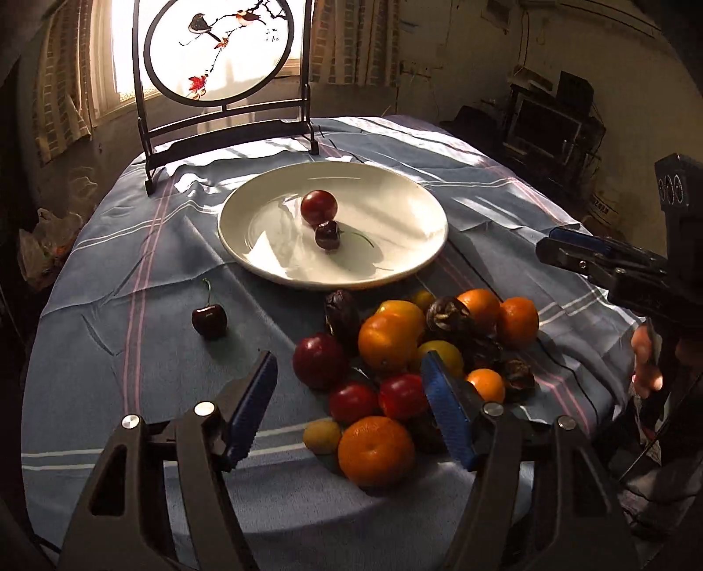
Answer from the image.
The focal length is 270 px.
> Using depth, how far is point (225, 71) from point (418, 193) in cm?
44.0cm
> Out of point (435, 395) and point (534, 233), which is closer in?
Point (435, 395)
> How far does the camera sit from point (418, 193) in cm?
33.0cm
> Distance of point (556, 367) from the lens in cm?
18.5cm
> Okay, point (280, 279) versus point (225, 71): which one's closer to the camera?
Point (280, 279)
